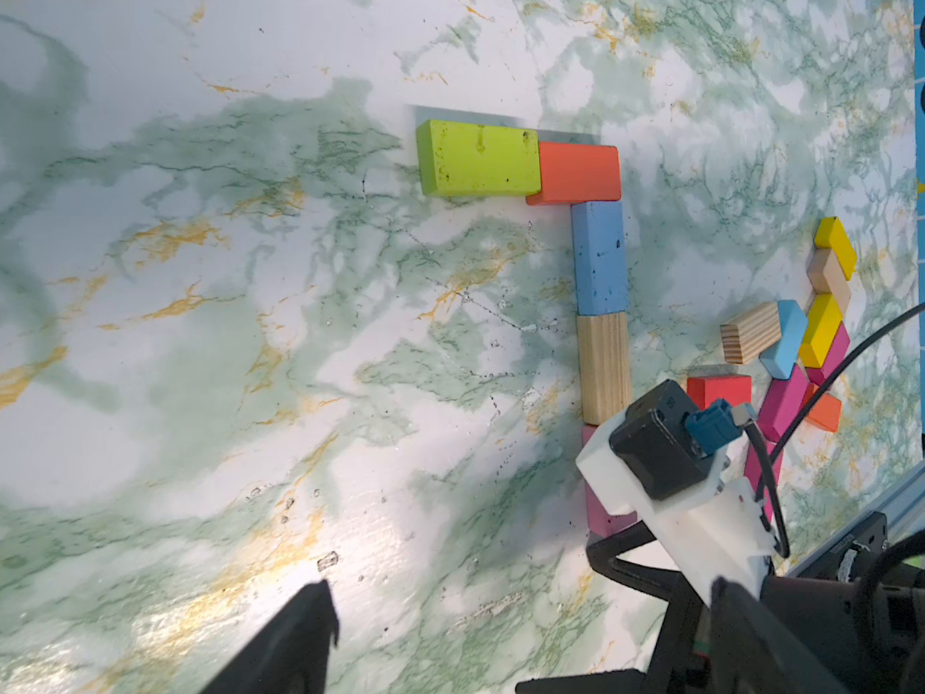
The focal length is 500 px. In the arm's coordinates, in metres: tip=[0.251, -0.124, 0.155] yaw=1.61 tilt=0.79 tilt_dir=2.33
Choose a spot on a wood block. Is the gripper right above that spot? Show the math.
Wood block: at (753, 330)
Spot straight below the gripper: (306, 462)
Gap right in the image ~ 0.319 m
Gap up in the image ~ 0.053 m
Image right, in the arm's axes = (cos(yaw), sin(yaw)) = (cos(1.61), sin(1.61)) = (-0.039, 0.999)
Image up, in the arm's axes = (-sin(yaw), cos(yaw)) = (-0.999, -0.039)
Move = gap right * image right + gap up * image up = 0.319 * (-0.039, 0.999) + 0.053 * (-0.999, -0.039) = (-0.065, 0.317) m
New position = tip + move = (0.251, -0.124) + (-0.065, 0.317) = (0.186, 0.193) m
Length of the move = sqrt((-0.065)**2 + 0.317**2) = 0.324 m
Lined up (within 0.02 m)? 0.324 >= 0.02, so no
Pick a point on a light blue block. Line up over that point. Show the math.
Light blue block: at (600, 250)
Spot straight below the gripper: (306, 462)
Gap right in the image ~ 0.154 m
Gap up in the image ~ 0.094 m
Image right, in the arm's axes = (cos(yaw), sin(yaw)) = (cos(1.61), sin(1.61)) = (-0.039, 0.999)
Image up, in the arm's axes = (-sin(yaw), cos(yaw)) = (-0.999, -0.039)
Move = gap right * image right + gap up * image up = 0.154 * (-0.039, 0.999) + 0.094 * (-0.999, -0.039) = (-0.100, 0.150) m
New position = tip + move = (0.251, -0.124) + (-0.100, 0.150) = (0.151, 0.026) m
Length of the move = sqrt((-0.100)**2 + 0.150**2) = 0.180 m
Already lined up (within 0.02 m)? 0.180 >= 0.02, so no
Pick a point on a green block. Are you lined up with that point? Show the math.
Green block: at (475, 159)
Spot straight below the gripper: (306, 462)
Gap right in the image ~ 0.069 m
Gap up in the image ~ 0.125 m
Image right, in the arm's axes = (cos(yaw), sin(yaw)) = (cos(1.61), sin(1.61)) = (-0.039, 0.999)
Image up, in the arm's axes = (-sin(yaw), cos(yaw)) = (-0.999, -0.039)
Move = gap right * image right + gap up * image up = 0.069 * (-0.039, 0.999) + 0.125 * (-0.999, -0.039) = (-0.128, 0.064) m
New position = tip + move = (0.251, -0.124) + (-0.128, 0.064) = (0.123, -0.060) m
Length of the move = sqrt((-0.128)**2 + 0.064**2) = 0.143 m
Lined up (within 0.02 m)? 0.143 >= 0.02, so no
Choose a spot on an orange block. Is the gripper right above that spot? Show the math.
Orange block: at (580, 169)
Spot straight below the gripper: (306, 462)
Gap right in the image ~ 0.136 m
Gap up in the image ~ 0.134 m
Image right, in the arm's axes = (cos(yaw), sin(yaw)) = (cos(1.61), sin(1.61)) = (-0.039, 0.999)
Image up, in the arm's axes = (-sin(yaw), cos(yaw)) = (-0.999, -0.039)
Move = gap right * image right + gap up * image up = 0.136 * (-0.039, 0.999) + 0.134 * (-0.999, -0.039) = (-0.139, 0.131) m
New position = tip + move = (0.251, -0.124) + (-0.139, 0.131) = (0.112, 0.007) m
Length of the move = sqrt((-0.139)**2 + 0.131**2) = 0.191 m
Lined up (within 0.02 m)? 0.191 >= 0.02, so no
